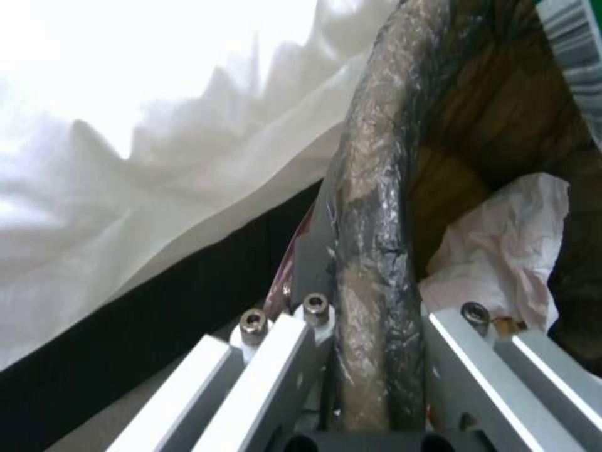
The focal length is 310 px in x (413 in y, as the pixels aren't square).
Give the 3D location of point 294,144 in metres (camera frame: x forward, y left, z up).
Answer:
(0.265, 0.005, 0.055)

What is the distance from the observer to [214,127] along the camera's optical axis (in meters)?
0.22

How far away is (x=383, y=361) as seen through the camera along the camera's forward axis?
3.71 inches

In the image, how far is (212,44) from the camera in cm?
20.3

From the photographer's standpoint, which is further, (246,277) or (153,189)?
(246,277)

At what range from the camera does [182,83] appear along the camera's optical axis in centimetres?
19.8

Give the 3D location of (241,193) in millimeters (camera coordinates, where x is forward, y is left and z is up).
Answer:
(256, 49, 22)

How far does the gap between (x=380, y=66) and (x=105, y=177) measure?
16.8 centimetres

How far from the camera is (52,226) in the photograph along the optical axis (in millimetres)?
179

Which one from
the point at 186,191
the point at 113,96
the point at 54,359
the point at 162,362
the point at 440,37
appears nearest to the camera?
the point at 440,37

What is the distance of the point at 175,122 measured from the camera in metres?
0.20

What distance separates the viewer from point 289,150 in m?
0.27

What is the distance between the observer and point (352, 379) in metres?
0.09

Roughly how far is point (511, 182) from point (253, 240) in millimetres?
280

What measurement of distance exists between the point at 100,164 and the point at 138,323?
20.8cm

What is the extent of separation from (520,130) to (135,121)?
269 millimetres

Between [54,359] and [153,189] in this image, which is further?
[54,359]

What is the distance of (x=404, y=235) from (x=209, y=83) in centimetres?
15.9

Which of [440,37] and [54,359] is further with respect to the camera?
[54,359]

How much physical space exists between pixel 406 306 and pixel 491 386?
2.9 centimetres

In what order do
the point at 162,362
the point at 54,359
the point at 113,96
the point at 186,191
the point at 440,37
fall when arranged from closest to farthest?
the point at 440,37 → the point at 113,96 → the point at 186,191 → the point at 54,359 → the point at 162,362

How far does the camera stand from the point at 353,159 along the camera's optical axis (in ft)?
0.38

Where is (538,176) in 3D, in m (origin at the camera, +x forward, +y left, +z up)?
(0.235, -0.186, 0.031)
